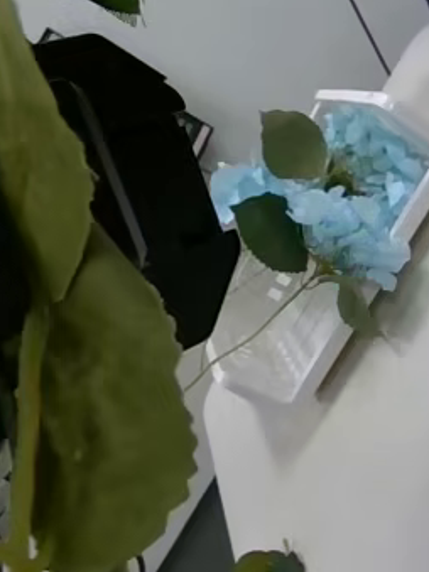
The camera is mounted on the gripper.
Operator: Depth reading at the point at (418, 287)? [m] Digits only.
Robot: 0.70
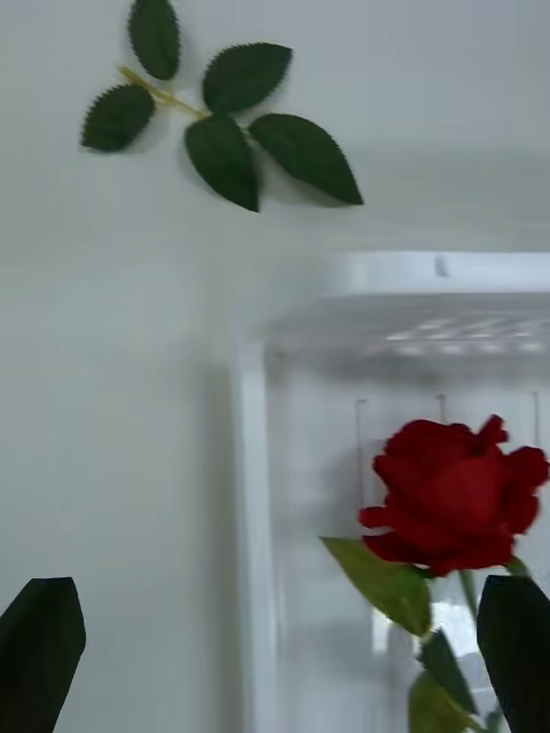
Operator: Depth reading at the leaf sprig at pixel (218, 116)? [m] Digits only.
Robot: 0.25
